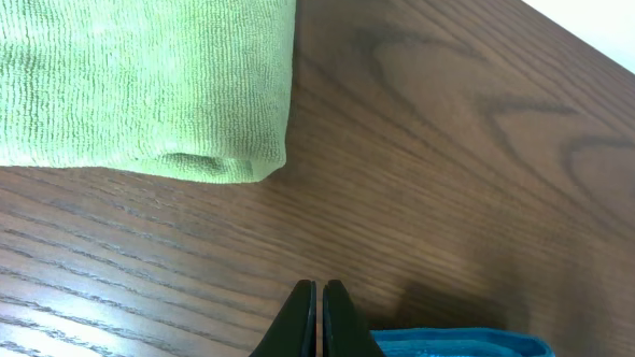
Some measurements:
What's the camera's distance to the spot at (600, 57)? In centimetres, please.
32.1 cm or so.

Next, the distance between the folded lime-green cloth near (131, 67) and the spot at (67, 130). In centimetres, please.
My estimate is 3.7 cm.

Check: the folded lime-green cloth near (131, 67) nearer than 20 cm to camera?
Yes

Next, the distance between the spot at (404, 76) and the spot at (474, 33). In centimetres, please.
They're about 7.7 cm apart.

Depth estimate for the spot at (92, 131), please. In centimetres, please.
Looks like 14.5 cm.

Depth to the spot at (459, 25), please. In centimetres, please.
About 26.9 cm.

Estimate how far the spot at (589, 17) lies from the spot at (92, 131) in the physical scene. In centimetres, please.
About 38.2 cm apart.

